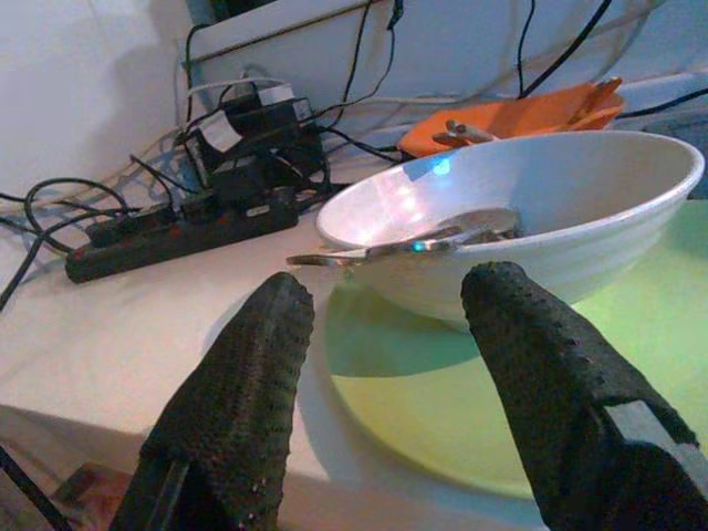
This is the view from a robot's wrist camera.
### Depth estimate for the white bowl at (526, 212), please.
25.1 cm

